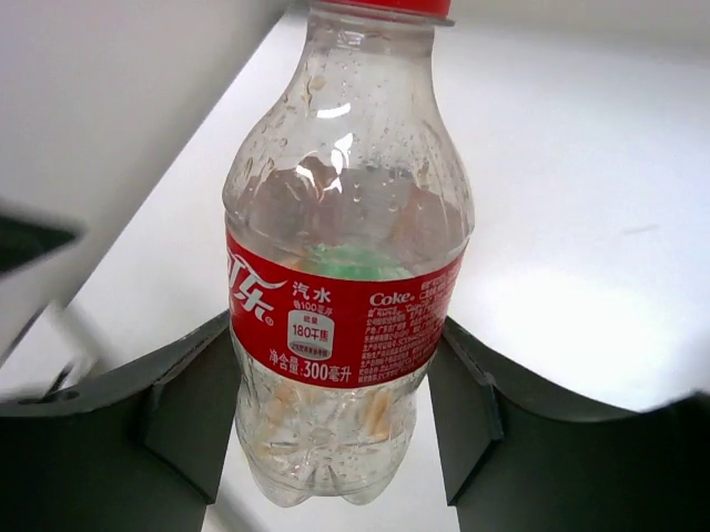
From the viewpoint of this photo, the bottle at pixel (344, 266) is 93 millimetres away.
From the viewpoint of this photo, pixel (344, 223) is 95 millimetres away.
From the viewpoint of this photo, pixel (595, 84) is 523 millimetres away.
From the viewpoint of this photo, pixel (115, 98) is 675 millimetres away.
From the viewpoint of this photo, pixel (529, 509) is 65 millimetres away.
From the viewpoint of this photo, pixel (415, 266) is 97 millimetres away.
